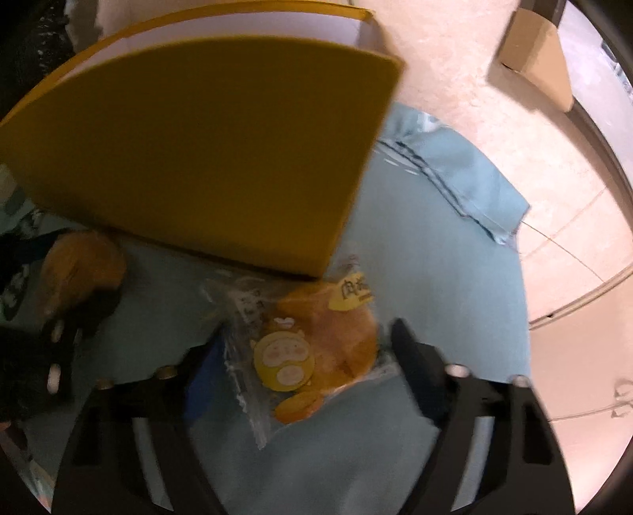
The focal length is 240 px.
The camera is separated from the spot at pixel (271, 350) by 0.09 m.
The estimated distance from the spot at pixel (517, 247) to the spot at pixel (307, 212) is 0.23 m.
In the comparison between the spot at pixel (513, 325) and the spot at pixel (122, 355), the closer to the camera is the spot at pixel (122, 355).
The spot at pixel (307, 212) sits 0.07 m from the camera.
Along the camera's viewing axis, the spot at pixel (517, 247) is 0.18 m out.
